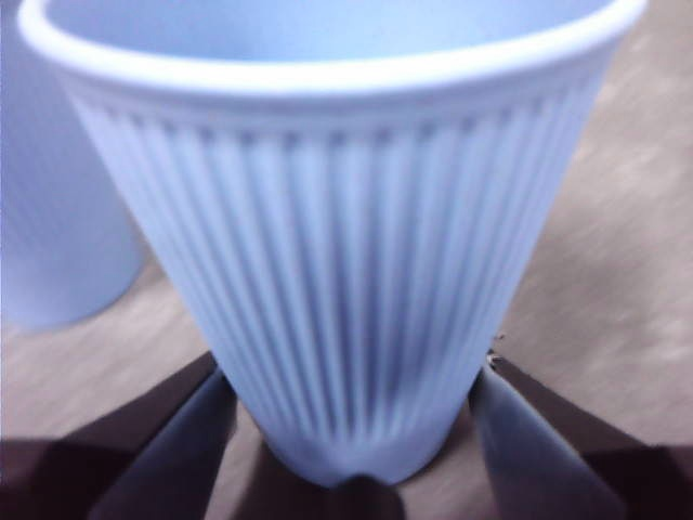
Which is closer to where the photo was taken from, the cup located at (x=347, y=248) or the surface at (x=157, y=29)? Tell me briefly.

The cup located at (x=347, y=248), I think.

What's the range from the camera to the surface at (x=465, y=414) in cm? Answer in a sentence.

That's 14.0 centimetres.

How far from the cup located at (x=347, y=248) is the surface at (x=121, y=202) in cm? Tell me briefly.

About 15.3 centimetres apart.

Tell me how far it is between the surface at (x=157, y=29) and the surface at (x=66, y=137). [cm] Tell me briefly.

Looks like 8.3 centimetres.

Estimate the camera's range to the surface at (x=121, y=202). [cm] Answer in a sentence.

I'd say 18.2 centimetres.

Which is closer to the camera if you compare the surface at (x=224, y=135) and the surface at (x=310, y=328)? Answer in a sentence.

The surface at (x=224, y=135) is closer.

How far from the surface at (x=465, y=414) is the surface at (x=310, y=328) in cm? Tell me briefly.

~8.6 centimetres

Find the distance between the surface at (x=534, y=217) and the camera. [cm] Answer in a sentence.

I'd say 6.3 centimetres.

